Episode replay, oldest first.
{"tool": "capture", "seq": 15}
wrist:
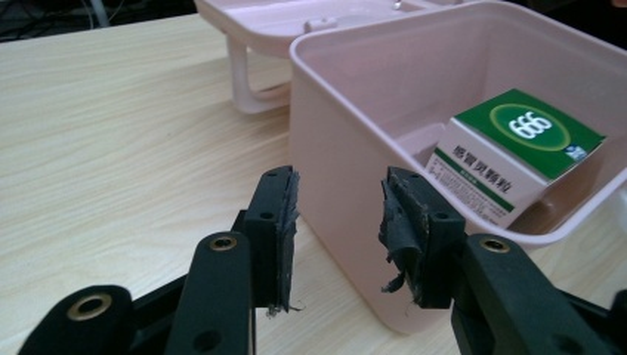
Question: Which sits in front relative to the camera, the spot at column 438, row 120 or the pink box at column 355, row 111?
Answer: The pink box at column 355, row 111.

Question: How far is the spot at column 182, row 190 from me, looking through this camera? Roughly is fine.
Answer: 26 cm.

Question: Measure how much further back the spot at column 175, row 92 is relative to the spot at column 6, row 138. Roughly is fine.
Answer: 7 cm.

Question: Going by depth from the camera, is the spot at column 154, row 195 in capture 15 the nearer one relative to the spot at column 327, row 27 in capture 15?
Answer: No.

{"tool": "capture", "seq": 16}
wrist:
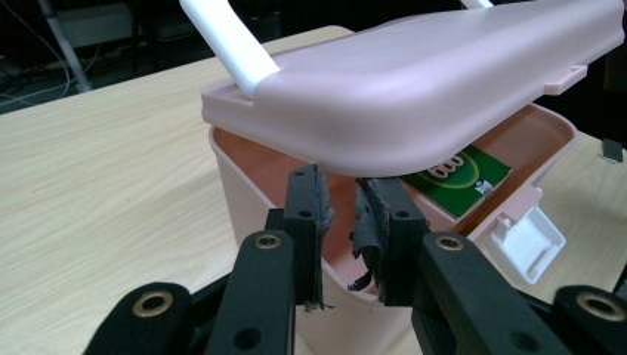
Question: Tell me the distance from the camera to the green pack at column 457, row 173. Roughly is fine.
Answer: 25 cm.

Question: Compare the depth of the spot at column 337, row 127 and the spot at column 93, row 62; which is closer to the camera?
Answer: The spot at column 337, row 127.

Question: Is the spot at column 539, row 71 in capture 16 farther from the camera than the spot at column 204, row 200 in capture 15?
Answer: No.

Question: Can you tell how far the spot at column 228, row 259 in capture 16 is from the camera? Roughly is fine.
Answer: 28 cm.

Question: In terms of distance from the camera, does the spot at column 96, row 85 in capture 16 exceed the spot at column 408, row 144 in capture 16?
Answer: Yes.

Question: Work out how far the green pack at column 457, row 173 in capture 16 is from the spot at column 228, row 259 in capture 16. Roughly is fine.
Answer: 20 cm.

